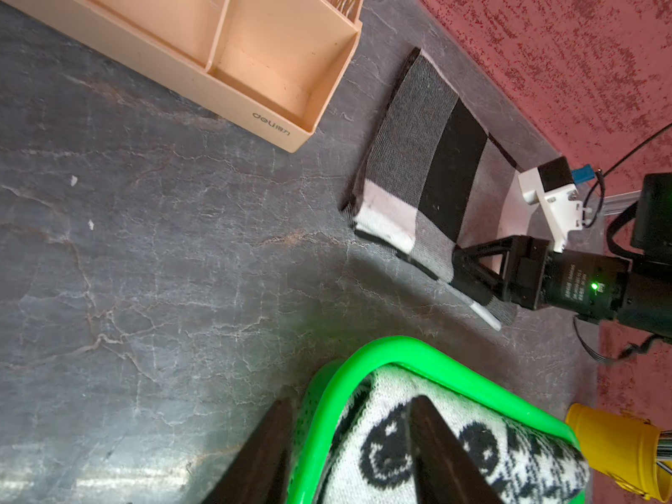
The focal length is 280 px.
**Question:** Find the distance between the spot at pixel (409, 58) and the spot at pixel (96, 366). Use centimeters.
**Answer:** About 43 centimeters.

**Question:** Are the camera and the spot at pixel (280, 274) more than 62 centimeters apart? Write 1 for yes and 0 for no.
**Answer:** 0

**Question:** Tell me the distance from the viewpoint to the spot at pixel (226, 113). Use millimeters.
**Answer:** About 237 millimeters.

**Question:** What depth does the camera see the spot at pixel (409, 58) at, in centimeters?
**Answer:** About 36 centimeters.

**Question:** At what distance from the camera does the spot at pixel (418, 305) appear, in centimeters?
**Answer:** About 34 centimeters.

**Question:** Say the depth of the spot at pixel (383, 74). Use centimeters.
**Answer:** About 34 centimeters.

